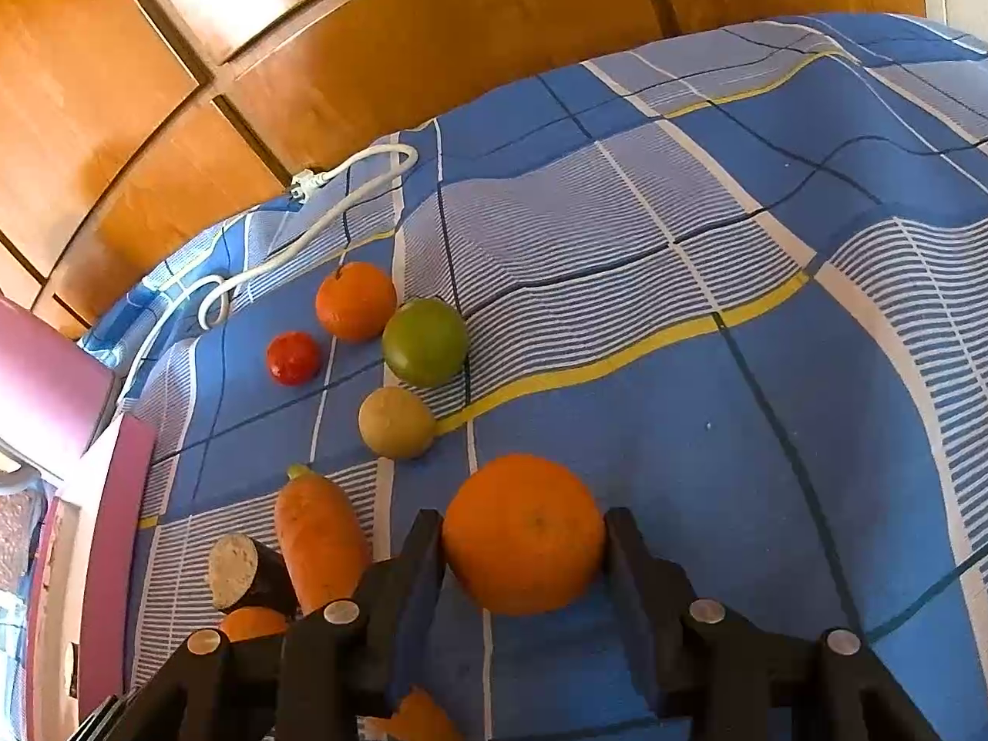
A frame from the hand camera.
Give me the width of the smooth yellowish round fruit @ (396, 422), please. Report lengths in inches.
1.1
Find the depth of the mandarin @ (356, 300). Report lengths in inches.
8.0
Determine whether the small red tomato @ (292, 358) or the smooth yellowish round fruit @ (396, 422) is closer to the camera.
smooth yellowish round fruit
